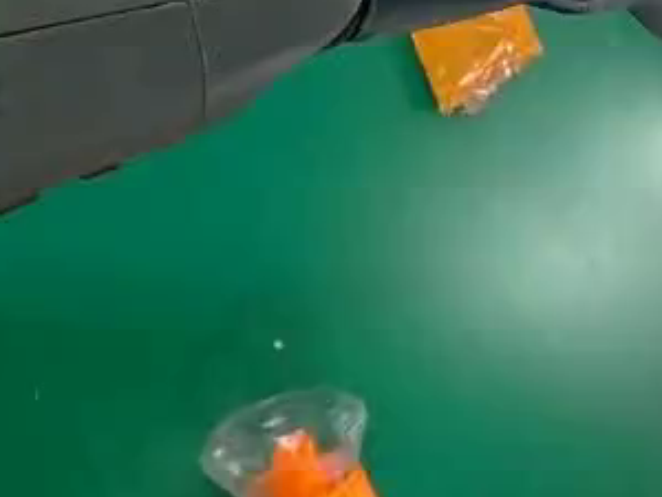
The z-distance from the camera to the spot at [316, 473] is 13.7 in.
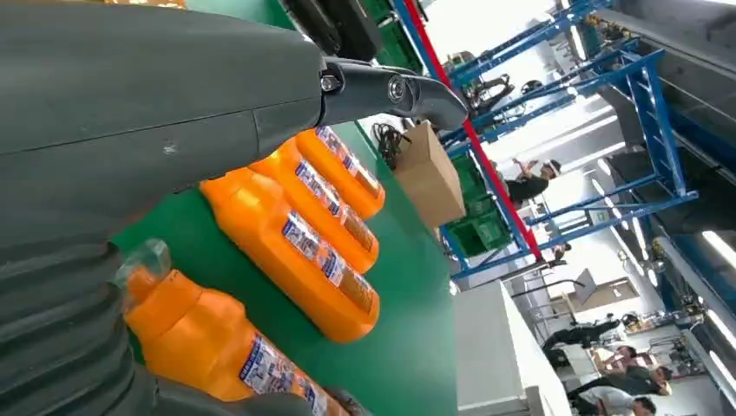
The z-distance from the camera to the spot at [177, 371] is 9.5 in.
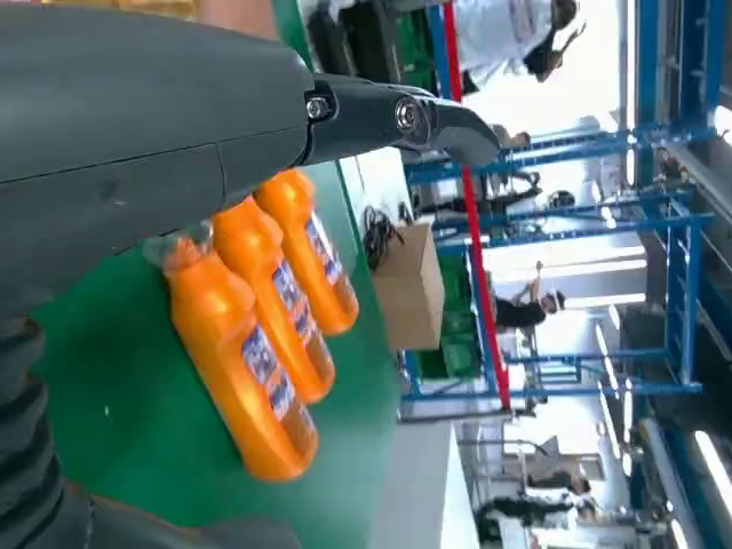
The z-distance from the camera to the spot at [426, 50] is 91.0 in.
